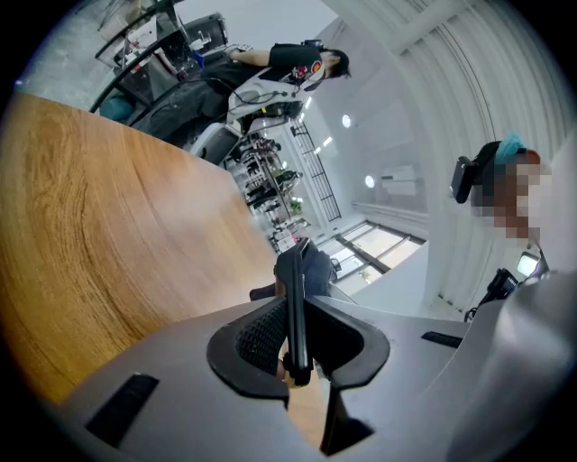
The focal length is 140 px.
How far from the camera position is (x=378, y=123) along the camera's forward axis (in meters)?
3.638

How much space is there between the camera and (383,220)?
206.32 inches

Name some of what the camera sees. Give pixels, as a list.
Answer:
- calculator [295,298]
- cloth [316,268]

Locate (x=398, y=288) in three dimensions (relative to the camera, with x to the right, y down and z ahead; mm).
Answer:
(2388, 1332, 2495)

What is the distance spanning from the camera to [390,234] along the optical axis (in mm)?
4663

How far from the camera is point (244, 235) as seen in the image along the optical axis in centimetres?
55.9

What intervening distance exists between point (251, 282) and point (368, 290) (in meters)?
3.329

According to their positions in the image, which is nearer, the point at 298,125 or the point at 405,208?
the point at 405,208

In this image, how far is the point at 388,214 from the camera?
4.872m

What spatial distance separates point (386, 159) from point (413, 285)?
4347mm

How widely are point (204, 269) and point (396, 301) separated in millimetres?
3451

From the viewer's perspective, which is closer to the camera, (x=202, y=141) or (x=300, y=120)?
(x=202, y=141)

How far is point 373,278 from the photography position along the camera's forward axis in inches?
137.07

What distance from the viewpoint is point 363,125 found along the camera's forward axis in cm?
421.1

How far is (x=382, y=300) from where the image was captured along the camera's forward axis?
2465mm

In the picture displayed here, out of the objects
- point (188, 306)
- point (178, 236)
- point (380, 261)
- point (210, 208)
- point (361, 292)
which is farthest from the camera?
point (380, 261)

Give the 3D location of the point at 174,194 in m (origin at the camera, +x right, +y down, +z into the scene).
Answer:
(-0.237, -0.071, 0.219)

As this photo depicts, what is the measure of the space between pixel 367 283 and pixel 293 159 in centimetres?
573.9
